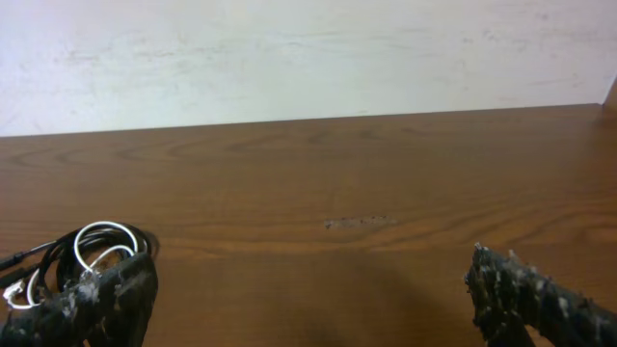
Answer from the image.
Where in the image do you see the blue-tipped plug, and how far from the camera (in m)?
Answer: blue-tipped plug not found
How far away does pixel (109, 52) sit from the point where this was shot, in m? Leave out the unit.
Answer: 0.540
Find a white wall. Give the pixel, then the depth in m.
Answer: (288, 48), 0.529 m
